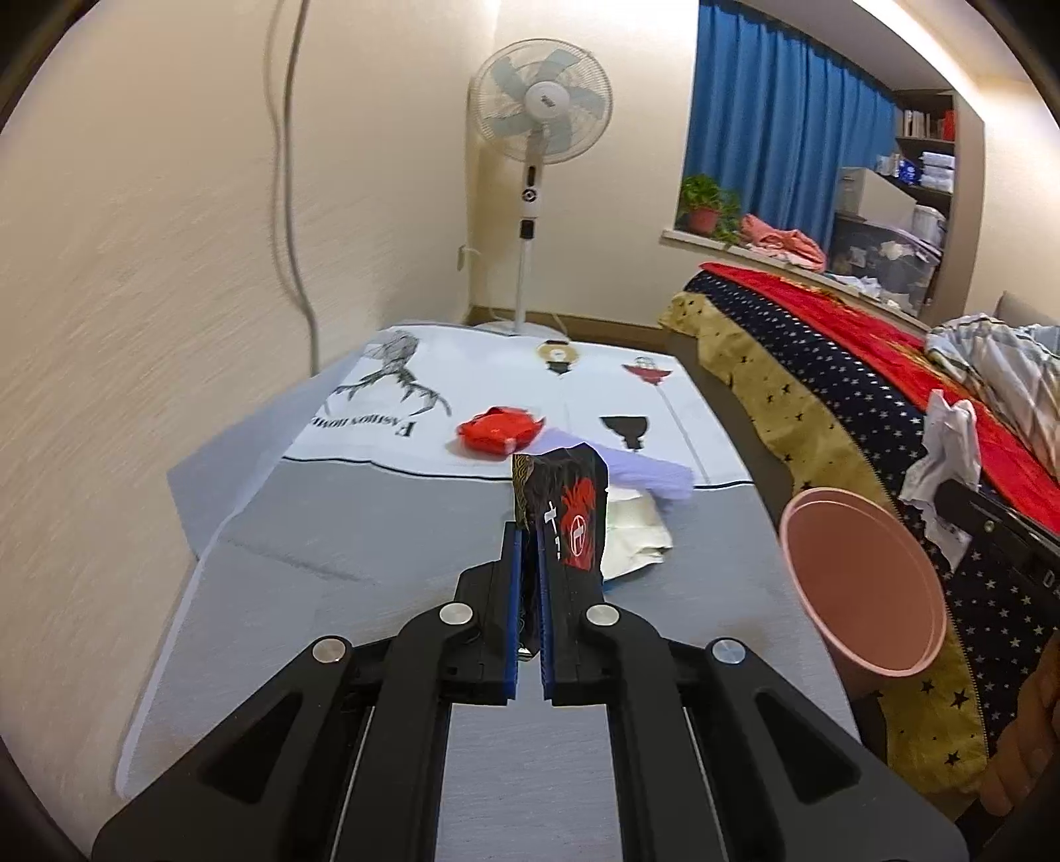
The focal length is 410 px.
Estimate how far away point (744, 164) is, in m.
1.702
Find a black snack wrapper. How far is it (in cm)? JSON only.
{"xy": [570, 514], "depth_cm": 14.0}
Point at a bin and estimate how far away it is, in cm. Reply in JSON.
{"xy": [862, 584], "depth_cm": 36.6}
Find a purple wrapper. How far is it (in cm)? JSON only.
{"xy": [646, 475], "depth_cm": 31.7}
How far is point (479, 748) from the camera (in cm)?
16.9
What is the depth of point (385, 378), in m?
0.488
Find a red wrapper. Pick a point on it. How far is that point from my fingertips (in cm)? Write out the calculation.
Where the fingertips would meet: pixel (529, 539), depth ≈ 13.1 cm
Red wrapper: pixel (497, 428), depth ≈ 38.2 cm
Forward = object depth − fingertip depth = 38.2 − 13.1 = 25.1 cm
Right of the fingertips ≈ -3.0 cm
Down from the fingertips ≈ -3.9 cm
Total distance = √(forward² + right² + down²) = √(25.1² + (-3.0)² + (-3.9)²) = 25.6 cm
